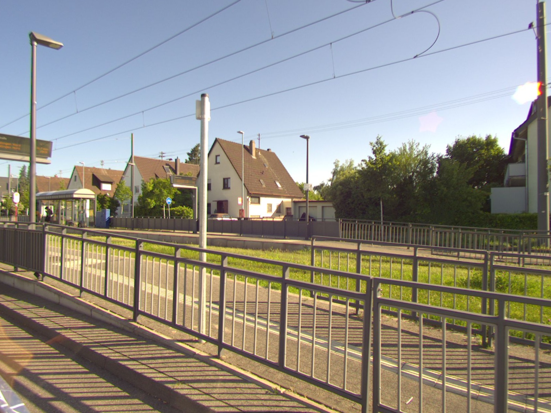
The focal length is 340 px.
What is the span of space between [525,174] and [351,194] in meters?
11.1

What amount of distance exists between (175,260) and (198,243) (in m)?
5.94

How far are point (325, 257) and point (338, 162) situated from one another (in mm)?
62091

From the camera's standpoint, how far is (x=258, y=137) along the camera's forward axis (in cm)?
4549

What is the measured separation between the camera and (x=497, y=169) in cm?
3540

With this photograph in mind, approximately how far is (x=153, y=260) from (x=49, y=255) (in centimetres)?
474

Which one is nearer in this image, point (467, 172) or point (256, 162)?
point (467, 172)

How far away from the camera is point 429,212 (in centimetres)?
2153

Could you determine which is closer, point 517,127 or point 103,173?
point 517,127

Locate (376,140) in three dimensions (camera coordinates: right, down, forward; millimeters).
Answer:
(5809, -3667, 19986)

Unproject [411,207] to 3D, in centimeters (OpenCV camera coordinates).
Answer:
(877, 7, 2255)

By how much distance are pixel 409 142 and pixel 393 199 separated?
12.6 feet

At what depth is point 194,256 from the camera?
10.9 metres

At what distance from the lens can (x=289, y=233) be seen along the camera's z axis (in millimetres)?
16387

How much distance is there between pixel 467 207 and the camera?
20.8 m

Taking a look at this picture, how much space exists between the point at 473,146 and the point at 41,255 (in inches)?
1627

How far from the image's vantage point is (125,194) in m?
36.7

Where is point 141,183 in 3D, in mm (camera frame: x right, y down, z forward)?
(-19460, -3218, 48840)

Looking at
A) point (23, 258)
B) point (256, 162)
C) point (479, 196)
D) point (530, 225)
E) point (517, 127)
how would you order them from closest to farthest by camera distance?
point (23, 258) < point (530, 225) < point (479, 196) < point (517, 127) < point (256, 162)

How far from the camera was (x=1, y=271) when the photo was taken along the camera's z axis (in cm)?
661

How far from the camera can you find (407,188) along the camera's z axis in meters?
25.3

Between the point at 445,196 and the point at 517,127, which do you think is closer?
the point at 445,196

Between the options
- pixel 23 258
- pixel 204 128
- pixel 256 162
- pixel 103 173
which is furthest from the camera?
pixel 103 173
